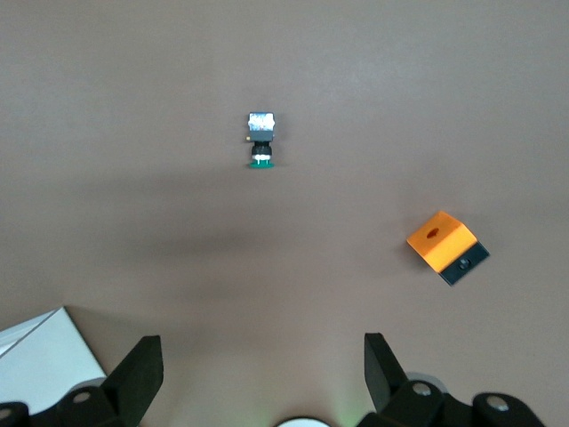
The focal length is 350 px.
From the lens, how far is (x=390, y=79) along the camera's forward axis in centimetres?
48.3

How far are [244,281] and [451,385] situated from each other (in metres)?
0.428

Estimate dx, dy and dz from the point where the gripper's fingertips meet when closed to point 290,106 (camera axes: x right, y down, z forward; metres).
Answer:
(0.016, -0.216, 0.331)

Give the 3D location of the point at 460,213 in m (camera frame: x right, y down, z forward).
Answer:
(0.272, -0.002, 0.537)

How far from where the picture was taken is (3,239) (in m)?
0.555

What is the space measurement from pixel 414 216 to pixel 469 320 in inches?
8.66

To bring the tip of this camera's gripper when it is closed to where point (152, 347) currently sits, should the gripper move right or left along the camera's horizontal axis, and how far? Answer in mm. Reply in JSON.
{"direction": "left", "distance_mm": 45}

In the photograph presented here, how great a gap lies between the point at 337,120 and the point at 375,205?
0.142 meters

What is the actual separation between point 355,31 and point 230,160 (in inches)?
9.85

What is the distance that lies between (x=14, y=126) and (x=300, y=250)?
1.535ft

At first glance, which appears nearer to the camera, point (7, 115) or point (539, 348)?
point (7, 115)

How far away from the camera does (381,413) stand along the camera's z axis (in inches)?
3.64

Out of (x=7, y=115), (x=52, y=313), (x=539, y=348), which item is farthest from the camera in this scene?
(x=539, y=348)

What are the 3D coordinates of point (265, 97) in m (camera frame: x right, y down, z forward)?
(-0.031, -0.168, 0.492)

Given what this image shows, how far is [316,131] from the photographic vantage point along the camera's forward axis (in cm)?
50.4

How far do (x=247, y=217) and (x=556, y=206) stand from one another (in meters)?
0.483

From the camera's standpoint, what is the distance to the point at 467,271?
19.12 inches

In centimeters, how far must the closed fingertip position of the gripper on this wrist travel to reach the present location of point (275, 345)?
47.5

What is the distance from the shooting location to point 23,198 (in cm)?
53.6

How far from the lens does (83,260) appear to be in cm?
56.4

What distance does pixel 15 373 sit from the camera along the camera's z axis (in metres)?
0.465

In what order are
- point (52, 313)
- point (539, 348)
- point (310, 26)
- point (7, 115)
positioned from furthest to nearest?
point (539, 348), point (52, 313), point (7, 115), point (310, 26)

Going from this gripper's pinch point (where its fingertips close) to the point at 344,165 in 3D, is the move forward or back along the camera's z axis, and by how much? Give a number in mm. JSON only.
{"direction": "forward", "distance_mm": 353}

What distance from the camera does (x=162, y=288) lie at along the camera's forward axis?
1.895 ft

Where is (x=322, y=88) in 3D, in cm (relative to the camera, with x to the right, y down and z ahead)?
(5.0, -18.0, 48.8)

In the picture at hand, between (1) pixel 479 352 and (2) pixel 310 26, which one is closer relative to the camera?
(2) pixel 310 26
